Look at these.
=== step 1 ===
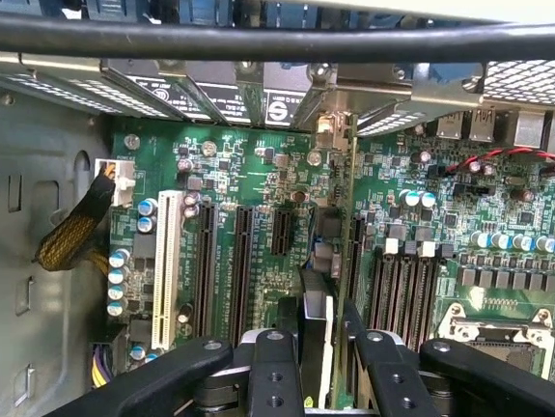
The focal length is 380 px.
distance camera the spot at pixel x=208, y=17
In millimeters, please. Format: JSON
{"estimate_mm": 84}

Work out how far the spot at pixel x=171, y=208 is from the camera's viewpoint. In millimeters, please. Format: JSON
{"estimate_mm": 200}

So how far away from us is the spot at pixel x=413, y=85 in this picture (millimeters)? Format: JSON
{"estimate_mm": 102}

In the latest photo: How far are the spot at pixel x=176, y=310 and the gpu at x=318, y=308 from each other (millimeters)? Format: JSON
{"estimate_mm": 110}

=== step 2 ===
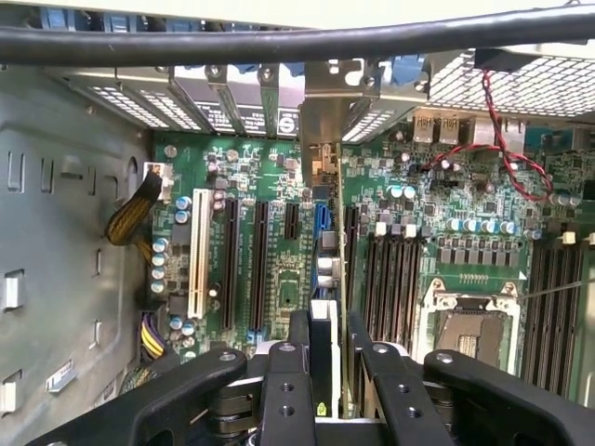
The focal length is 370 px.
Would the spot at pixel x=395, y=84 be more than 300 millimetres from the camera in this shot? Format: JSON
{"estimate": false}

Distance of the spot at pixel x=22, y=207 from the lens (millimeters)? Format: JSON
{"estimate_mm": 132}

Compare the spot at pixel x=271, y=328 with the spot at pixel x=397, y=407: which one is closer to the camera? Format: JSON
{"estimate": "spot at pixel x=397, y=407"}

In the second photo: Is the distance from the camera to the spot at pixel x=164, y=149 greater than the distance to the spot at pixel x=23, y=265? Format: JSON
{"estimate": true}

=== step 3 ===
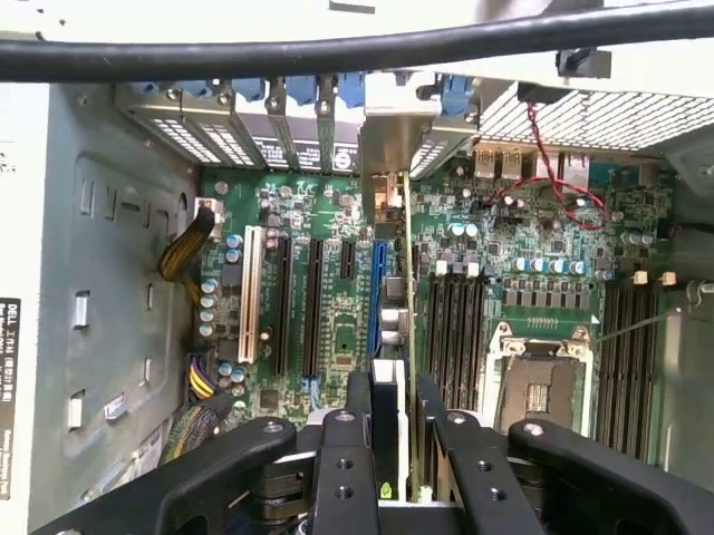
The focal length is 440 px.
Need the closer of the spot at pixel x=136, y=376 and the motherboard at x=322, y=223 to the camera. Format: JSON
{"estimate": "spot at pixel x=136, y=376"}

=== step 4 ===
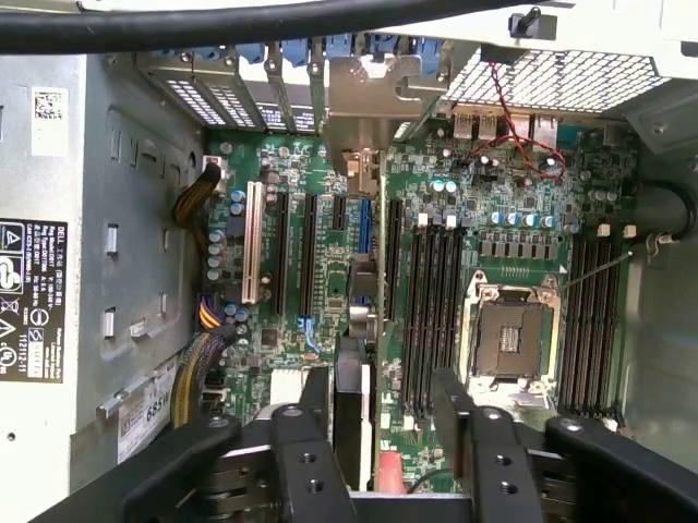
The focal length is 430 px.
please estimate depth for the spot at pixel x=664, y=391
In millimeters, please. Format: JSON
{"estimate_mm": 291}

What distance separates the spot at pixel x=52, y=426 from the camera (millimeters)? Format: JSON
{"estimate_mm": 171}

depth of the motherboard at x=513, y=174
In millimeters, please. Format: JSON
{"estimate_mm": 321}

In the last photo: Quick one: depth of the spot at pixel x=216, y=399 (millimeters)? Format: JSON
{"estimate_mm": 312}

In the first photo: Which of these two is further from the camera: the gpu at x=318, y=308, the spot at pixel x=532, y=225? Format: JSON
{"estimate": "spot at pixel x=532, y=225"}

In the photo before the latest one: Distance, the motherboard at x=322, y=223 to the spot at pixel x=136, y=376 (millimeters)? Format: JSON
{"estimate_mm": 141}

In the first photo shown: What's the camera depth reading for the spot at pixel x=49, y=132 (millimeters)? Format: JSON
{"estimate_mm": 163}

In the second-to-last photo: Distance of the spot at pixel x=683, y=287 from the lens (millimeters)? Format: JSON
{"estimate_mm": 295}

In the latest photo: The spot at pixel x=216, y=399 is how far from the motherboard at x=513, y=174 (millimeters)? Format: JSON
{"estimate_mm": 275}

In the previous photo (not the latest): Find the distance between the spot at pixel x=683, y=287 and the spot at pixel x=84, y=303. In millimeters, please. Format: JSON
{"estimate_mm": 350}

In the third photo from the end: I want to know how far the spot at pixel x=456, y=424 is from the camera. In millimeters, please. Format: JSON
{"estimate_mm": 98}

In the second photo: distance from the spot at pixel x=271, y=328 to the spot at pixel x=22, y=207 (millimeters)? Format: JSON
{"estimate_mm": 170}

